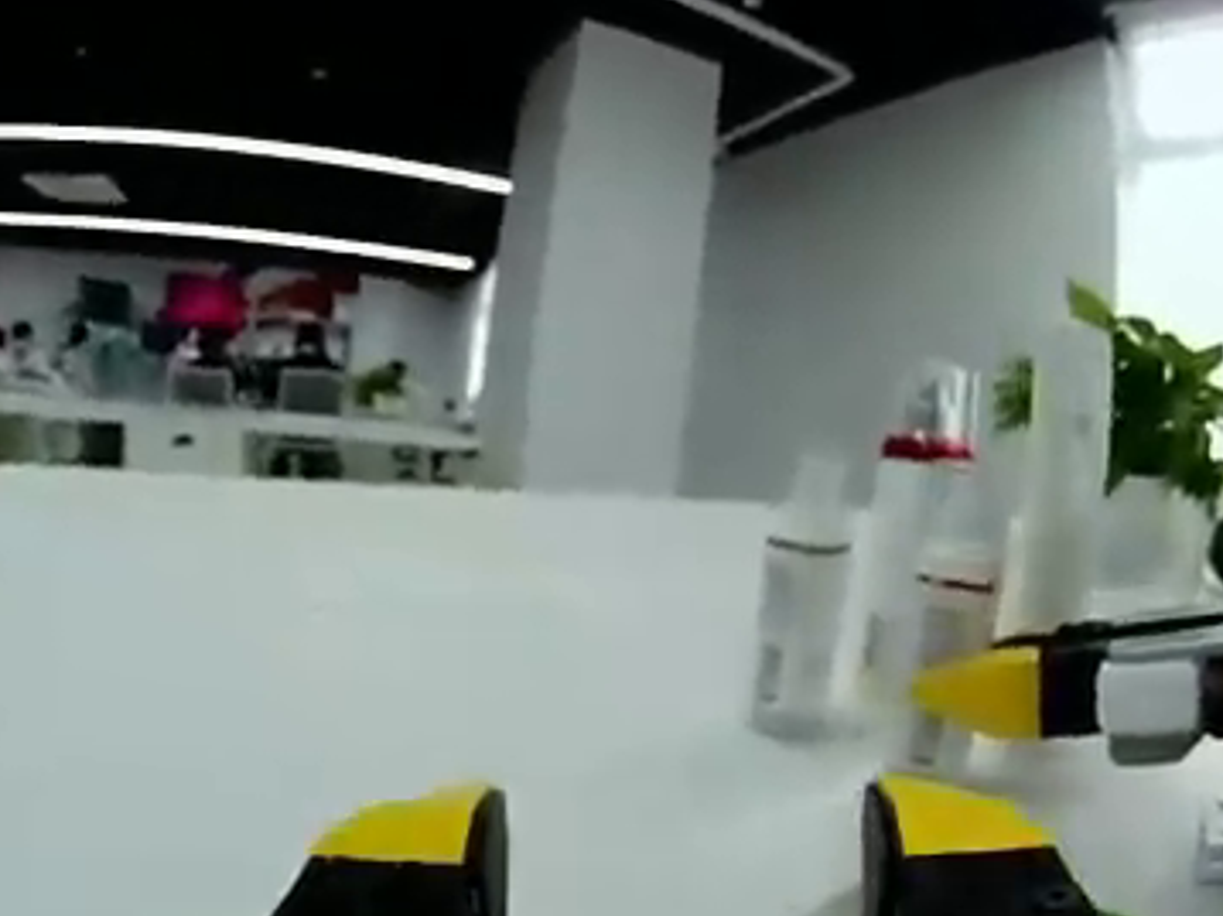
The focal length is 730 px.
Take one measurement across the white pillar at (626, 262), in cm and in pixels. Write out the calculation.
Real size ≈ 84.9 cm
Edges: (502, 249), (699, 271)
Size in the image = √((699 - 502)² + (271 - 249)²) = 198 px
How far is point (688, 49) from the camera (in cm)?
292.7
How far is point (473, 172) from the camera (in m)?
4.129
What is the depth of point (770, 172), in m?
3.422
